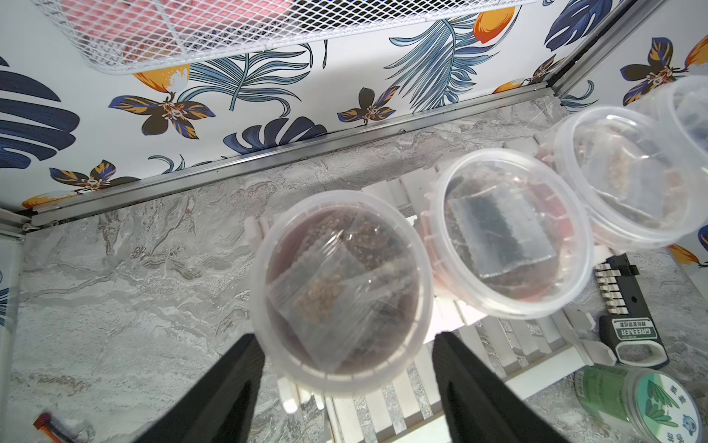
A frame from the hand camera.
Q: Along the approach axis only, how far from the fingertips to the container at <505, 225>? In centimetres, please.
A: Looks like 3.1 centimetres.
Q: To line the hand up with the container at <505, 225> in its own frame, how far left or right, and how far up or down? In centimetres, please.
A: Move the gripper 6.9 centimetres to the right and 3.3 centimetres up.
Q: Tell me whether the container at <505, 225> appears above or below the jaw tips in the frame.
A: The container at <505, 225> appears above the jaw tips in the frame.
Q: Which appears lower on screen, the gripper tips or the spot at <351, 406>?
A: In the image, the spot at <351, 406> appears lower than the gripper tips.
